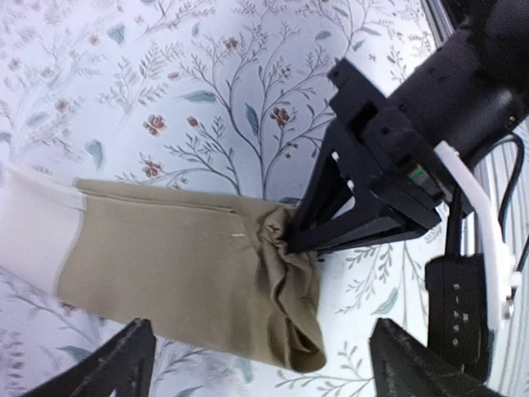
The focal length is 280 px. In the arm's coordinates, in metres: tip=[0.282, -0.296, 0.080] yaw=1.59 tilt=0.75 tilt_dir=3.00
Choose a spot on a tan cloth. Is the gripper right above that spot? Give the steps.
Tan cloth: at (199, 264)
Where the gripper would land: (245, 313)
Gap right in the picture ≈ -0.029 m
Gap up in the picture ≈ 0.030 m
Picture right, in the arm's axes = (cos(yaw), sin(yaw)) = (cos(1.59), sin(1.59)) = (-0.019, 1.000)
Picture up, in the arm's axes = (-sin(yaw), cos(yaw)) = (-1.000, -0.019)
Move = gap right · picture right + gap up · picture up = -0.029 · (-0.019, 1.000) + 0.030 · (-1.000, -0.019) = (-0.029, -0.030) m
Target = tip + move = (0.282, -0.296) + (-0.029, -0.030) = (0.253, -0.326) m
Length of the move = √((-0.029)² + (-0.030)²) = 0.042 m
Lined up (within 0.02 m)? 0.042 ≥ 0.02, so no
